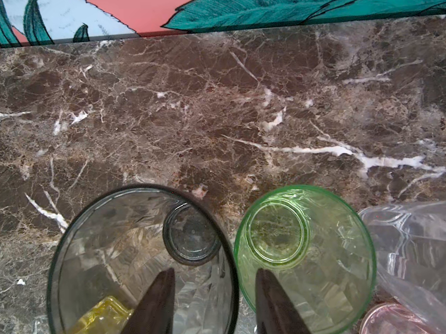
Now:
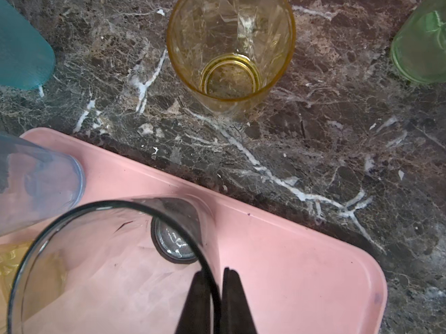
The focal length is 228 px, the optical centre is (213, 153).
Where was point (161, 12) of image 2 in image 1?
[21, 281]
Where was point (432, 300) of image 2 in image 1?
out of view
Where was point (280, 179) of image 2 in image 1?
out of view
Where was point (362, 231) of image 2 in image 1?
out of view
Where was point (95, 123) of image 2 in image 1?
out of view
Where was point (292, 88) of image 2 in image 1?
hidden
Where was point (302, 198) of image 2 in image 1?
out of view
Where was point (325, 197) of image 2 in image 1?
out of view
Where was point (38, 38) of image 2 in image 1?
out of view
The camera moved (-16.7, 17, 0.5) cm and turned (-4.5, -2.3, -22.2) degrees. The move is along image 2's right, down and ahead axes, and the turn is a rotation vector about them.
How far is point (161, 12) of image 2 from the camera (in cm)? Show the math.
Match in image 1: (21, 281)
Lens distortion: small, but non-square pixels can throw off triangulation
Estimated depth ≈ 25.1 cm
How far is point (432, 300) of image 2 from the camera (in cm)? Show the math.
Match in image 1: out of view, so can't triangulate
Estimated depth ≈ 20.6 cm
